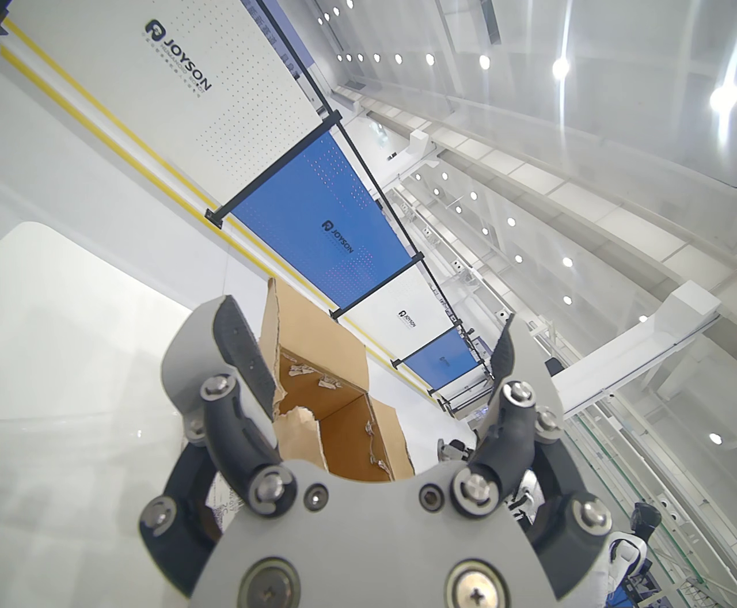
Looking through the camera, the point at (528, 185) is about 8.03 metres away.
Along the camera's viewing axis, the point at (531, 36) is 6.33 metres out.
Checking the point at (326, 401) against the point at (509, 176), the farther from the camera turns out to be the point at (509, 176).
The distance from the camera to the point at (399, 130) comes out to 10.22 metres.
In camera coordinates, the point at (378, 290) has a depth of 2.96 metres.
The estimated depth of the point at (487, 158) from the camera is 8.99 metres.
